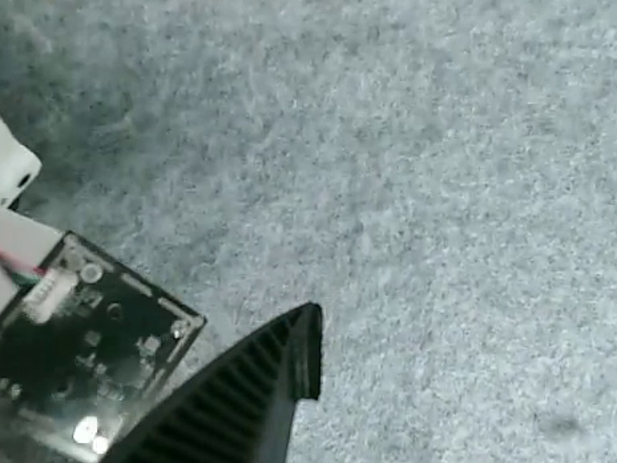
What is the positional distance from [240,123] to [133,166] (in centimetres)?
4.6

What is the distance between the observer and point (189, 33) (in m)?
0.252

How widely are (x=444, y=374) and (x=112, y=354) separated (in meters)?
0.158

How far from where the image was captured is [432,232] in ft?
0.843

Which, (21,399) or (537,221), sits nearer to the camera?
(21,399)

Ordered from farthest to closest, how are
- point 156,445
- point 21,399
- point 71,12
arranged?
point 71,12, point 21,399, point 156,445

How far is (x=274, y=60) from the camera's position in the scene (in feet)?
0.829

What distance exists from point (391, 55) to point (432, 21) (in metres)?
0.024

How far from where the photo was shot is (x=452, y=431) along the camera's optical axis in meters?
0.258

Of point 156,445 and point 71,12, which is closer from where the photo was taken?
point 156,445

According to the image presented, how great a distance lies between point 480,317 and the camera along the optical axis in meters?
0.258

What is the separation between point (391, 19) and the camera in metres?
0.254

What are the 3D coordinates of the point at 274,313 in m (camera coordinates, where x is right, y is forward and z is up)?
(-0.014, 0.256, -0.034)

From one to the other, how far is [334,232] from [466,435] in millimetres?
105

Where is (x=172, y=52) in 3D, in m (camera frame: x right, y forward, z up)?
(-0.056, 0.252, 0.074)

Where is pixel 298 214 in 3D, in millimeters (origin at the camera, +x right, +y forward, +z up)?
(-4, 255, 7)

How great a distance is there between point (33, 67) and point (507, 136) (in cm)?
19.8

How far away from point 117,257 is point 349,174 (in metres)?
0.100

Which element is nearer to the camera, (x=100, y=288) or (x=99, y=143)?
(x=100, y=288)

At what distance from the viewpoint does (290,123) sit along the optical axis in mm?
254

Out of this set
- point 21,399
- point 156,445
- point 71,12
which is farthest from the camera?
point 71,12

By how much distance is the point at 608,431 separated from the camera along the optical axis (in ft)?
0.858

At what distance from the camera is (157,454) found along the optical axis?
87 mm
